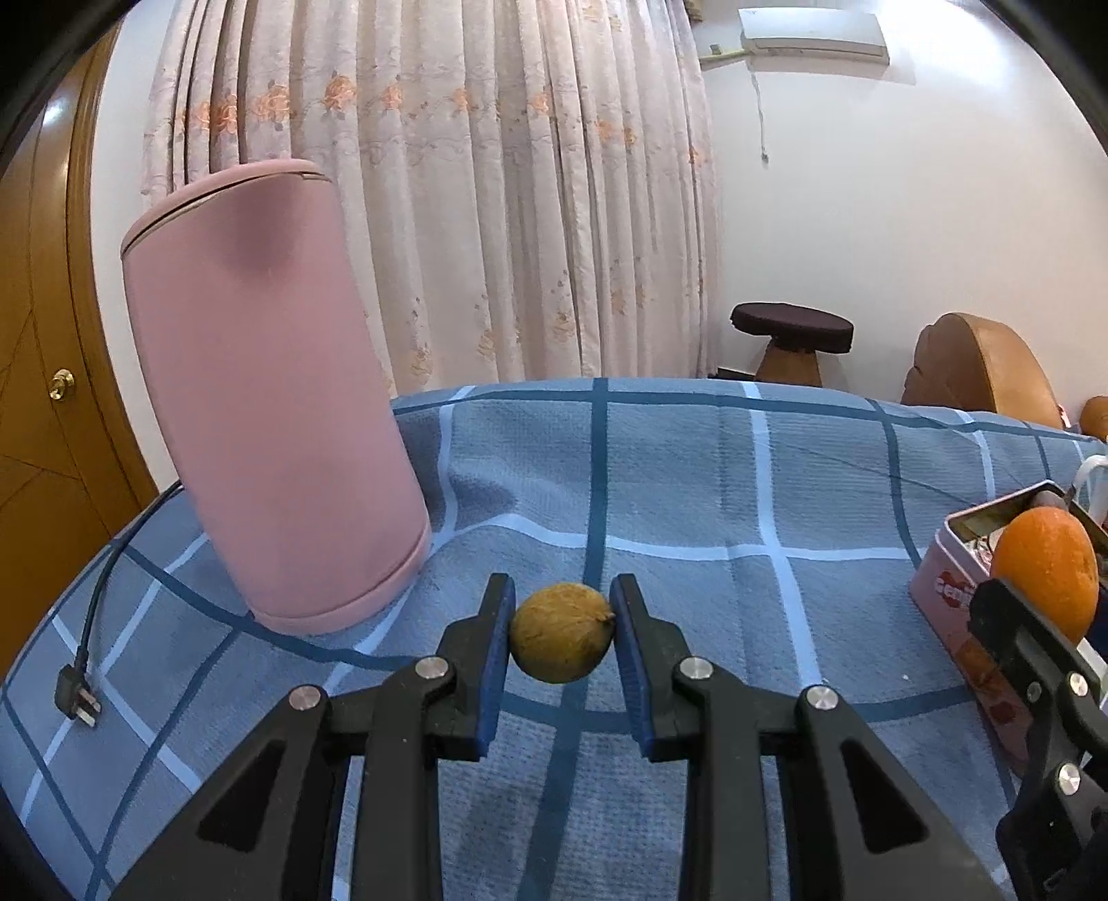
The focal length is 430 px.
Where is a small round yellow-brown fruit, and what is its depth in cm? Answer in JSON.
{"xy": [561, 640], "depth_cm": 9.7}
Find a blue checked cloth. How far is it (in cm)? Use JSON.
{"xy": [692, 472], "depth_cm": 25.4}
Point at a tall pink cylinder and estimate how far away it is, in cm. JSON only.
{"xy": [276, 415], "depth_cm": 14.9}
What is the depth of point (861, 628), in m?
0.163
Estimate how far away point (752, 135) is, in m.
1.613
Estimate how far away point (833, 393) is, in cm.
26.0
